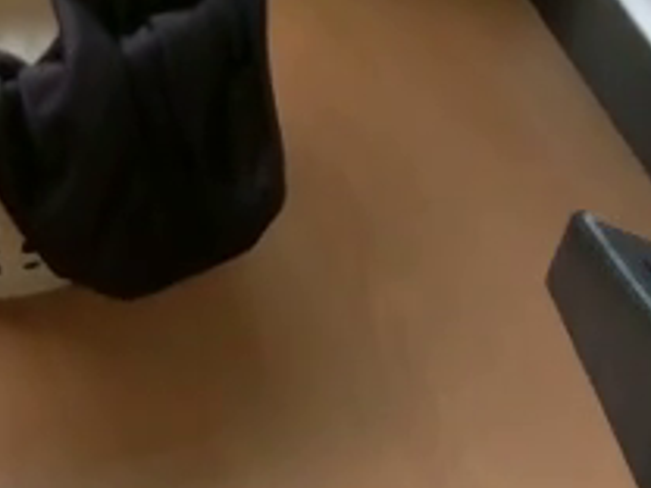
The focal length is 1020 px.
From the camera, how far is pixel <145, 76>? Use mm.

540 mm or so.

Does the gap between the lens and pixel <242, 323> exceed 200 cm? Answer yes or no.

no

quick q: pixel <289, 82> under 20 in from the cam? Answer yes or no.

no

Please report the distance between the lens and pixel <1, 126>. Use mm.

Its depth is about 521 mm.

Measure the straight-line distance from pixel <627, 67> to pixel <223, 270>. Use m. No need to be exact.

Estimated: 0.42 m.

